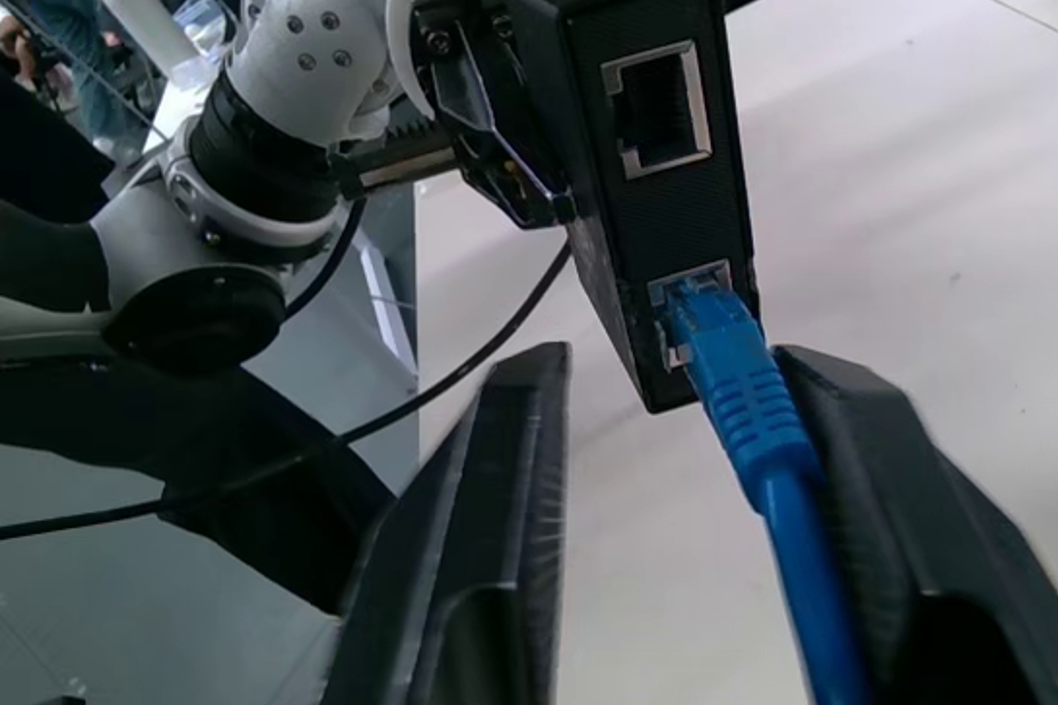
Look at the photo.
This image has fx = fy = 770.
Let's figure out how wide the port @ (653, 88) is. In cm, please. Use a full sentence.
To fit around the port @ (653, 88), the fingers should spread 1.2 centimetres.
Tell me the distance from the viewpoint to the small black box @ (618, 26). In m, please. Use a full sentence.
From where the picture was taken, the small black box @ (618, 26) is about 0.095 metres away.
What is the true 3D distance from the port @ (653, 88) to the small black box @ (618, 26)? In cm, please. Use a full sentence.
Measured point to point, the port @ (653, 88) and the small black box @ (618, 26) are 0.9 centimetres apart.
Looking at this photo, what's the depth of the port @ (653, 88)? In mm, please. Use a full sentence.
From the viewpoint of this photo, the port @ (653, 88) is 100 millimetres away.
